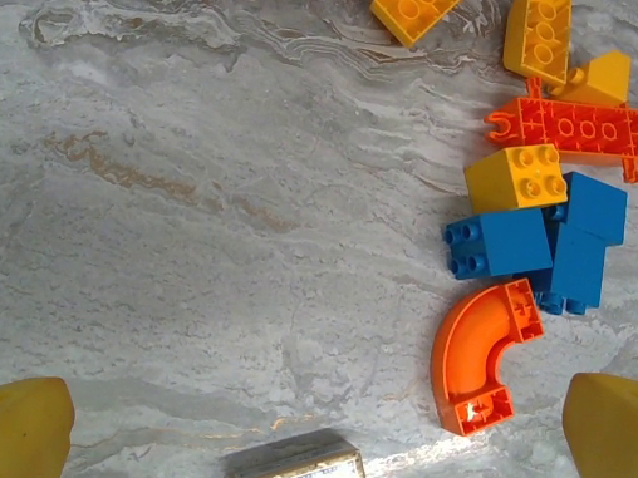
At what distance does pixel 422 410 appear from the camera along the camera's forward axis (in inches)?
10.12

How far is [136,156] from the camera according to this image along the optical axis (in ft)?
0.764

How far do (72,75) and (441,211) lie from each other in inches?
8.00

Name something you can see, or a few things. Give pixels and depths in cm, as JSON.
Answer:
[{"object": "red-orange plate", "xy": [573, 127], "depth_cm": 29.3}]

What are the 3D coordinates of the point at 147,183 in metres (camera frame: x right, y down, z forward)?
(-0.082, -0.026, 0.233)

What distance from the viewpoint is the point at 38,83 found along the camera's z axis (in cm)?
22.4

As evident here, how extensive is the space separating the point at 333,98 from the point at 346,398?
6.20 inches

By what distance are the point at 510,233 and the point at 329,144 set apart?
0.340ft

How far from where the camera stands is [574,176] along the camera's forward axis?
0.269 meters

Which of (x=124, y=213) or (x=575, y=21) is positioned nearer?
(x=124, y=213)

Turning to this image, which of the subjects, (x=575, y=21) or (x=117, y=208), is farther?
(x=575, y=21)

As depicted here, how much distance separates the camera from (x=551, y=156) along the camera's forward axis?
25.7cm

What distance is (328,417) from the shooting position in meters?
0.242

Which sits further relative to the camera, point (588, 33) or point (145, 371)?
point (588, 33)

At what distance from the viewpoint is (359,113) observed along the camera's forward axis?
0.272m

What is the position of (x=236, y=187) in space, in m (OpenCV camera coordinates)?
(-0.041, -0.026, 0.245)

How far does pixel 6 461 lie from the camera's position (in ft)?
0.250

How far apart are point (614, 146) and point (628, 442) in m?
0.271
